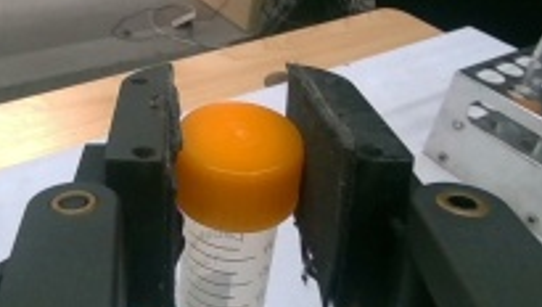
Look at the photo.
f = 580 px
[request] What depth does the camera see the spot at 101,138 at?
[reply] ~43.7 centimetres
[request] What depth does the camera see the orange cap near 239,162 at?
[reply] ~9.4 centimetres
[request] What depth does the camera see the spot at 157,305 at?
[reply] ~8.3 centimetres
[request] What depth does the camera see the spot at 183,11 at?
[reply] ~213.5 centimetres
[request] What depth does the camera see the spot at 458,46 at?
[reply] ~62.9 centimetres
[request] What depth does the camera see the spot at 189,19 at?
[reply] ~206.9 centimetres
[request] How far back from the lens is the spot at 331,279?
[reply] ~8.8 centimetres
